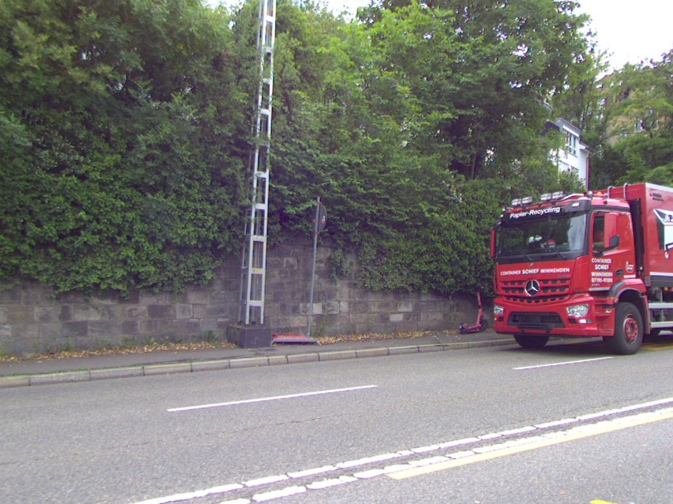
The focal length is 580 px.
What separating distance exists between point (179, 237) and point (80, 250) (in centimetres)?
184

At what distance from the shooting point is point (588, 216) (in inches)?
559

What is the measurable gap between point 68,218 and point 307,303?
17.0ft

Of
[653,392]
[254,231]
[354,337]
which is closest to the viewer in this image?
[653,392]

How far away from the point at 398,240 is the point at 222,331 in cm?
517

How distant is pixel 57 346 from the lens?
9.79m

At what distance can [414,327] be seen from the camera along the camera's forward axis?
15.1 m

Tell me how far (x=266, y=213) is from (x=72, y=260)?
5018mm

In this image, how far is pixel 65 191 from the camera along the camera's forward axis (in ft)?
31.6

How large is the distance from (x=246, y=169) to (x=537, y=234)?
24.4 ft

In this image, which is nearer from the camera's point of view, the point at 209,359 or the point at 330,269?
the point at 209,359

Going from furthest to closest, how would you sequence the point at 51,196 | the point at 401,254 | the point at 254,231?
the point at 401,254 → the point at 254,231 → the point at 51,196

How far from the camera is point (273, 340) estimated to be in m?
11.9

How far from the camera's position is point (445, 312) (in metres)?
15.9

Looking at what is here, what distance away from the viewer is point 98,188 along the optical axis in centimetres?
999

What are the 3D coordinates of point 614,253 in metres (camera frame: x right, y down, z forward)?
(5.75, 0.03, 12.60)

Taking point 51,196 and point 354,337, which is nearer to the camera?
point 51,196

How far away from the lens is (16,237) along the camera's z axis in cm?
942

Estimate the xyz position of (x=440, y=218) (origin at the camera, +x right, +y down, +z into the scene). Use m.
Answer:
(2.64, -0.81, 15.12)

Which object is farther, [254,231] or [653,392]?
[254,231]

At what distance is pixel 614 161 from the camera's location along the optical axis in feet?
184

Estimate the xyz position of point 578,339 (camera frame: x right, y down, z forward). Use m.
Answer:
(5.95, 2.09, 14.86)

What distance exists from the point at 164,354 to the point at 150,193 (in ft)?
9.42
